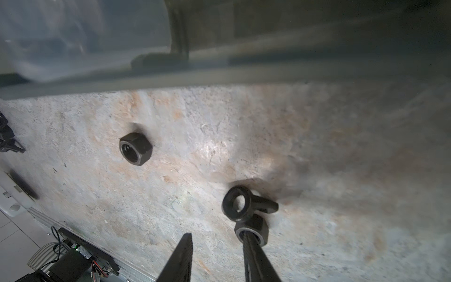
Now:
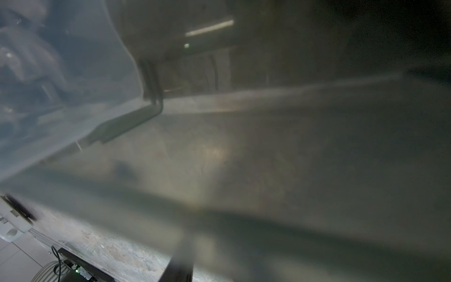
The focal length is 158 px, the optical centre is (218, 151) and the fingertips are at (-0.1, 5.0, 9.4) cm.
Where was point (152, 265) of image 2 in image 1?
[155, 238]
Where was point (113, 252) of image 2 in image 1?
[116, 227]
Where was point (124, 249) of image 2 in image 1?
[128, 222]
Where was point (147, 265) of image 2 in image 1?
[150, 238]
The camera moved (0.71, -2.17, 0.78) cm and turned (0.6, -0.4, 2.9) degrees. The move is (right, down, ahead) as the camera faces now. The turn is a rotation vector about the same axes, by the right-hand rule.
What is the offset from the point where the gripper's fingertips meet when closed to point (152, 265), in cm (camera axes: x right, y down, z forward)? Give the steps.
Match in image 1: (155, 238)
Lens distortion: small
Corrected for the turn = (155, 238) rotated by (-0.6, 0.4, -2.9) degrees = (160, 243)
Disparity in y = 243 − 265 = -22 px
Pixels from centre = 243 − 151 = 92 px
Depth = (focal length × move down − pixels from centre × move ahead) / disparity = (158 × (-2.17) − 92 × 0.78) / (-22) = (-342.86 − 71.76) / (-22) = -414.62 / (-22) = 18.8 cm
Right of the camera ≈ -7.9 cm
Down from the camera ≈ 12.6 cm
Offset = (right, down, depth) − fingertips = (-7.9, 12.6, 18.8) − (-0.1, 5.0, 9.4) = (-7.8, 7.6, 9.4) cm
Would the fingertips close on that exact spot? no
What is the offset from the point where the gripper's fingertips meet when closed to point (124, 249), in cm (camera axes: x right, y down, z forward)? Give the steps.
Match in image 1: (128, 222)
Lens distortion: small, but non-square pixels can throw off triangulation
Depth ≈ 20.9 cm
Right of the camera ≈ -12.4 cm
Down from the camera ≈ 12.1 cm
Offset = (right, down, depth) − fingertips = (-12.4, 12.1, 20.9) − (-0.1, 5.0, 9.4) = (-12.3, 7.1, 11.5) cm
Would the fingertips close on that exact spot? no
